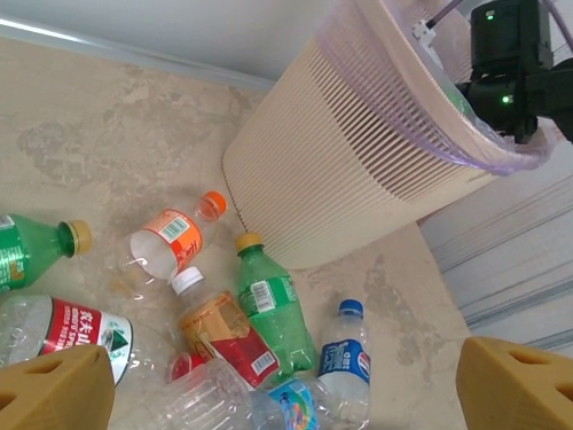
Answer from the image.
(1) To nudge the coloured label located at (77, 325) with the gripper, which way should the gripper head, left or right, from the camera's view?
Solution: left
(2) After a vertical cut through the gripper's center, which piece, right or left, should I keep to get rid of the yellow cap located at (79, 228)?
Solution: right
